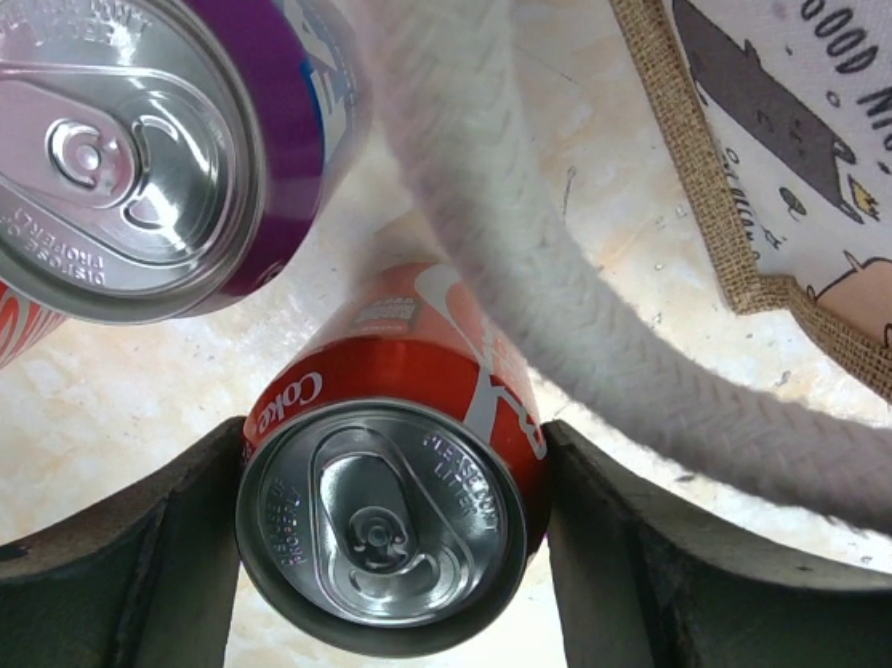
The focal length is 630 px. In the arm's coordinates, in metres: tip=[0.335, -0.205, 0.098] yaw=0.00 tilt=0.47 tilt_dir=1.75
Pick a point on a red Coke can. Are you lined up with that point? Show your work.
Red Coke can: pixel (383, 508)
Spot straight below the gripper: (398, 437)
Offset right in the picture ≈ 0.001 m
Offset up in the picture ≈ 0.006 m, ignoring height (the point only appears below the landing spot because of the viewpoint)
Picture right, in the arm's axes = (cos(yaw), sin(yaw)) = (cos(0.00), sin(0.00)) = (1.000, 0.000)
Picture up, in the arm's axes = (-sin(yaw), cos(yaw)) = (0.000, 1.000)
Move = offset right × picture right + offset up × picture up = 0.001 × (1.000, 0.000) + 0.006 × (0.000, 1.000) = (0.001, 0.006) m
New position = tip + move = (0.335, -0.205) + (0.001, 0.006) = (0.336, -0.199) m
Length of the move = √(0.001² + 0.006²) = 0.006 m
Lined up (within 0.02 m)? 0.006 < 0.02, so yes
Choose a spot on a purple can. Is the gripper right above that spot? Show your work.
Purple can: pixel (112, 132)
Spot straight below the gripper: (398, 437)
Offset right in the picture ≈ -0.038 m
Offset up in the picture ≈ 0.071 m
Picture right, in the arm's axes = (cos(yaw), sin(yaw)) = (cos(0.00), sin(0.00)) = (1.000, 0.000)
Picture up, in the arm's axes = (-sin(yaw), cos(yaw)) = (0.000, 1.000)
Move = offset right × picture right + offset up × picture up = -0.038 × (1.000, 0.000) + 0.071 × (0.000, 1.000) = (-0.038, 0.071) m
New position = tip + move = (0.335, -0.205) + (-0.038, 0.071) = (0.297, -0.134) m
Length of the move = √((-0.038)² + 0.071²) = 0.081 m
Lined up (within 0.02 m)? 0.081 ≥ 0.02, so no
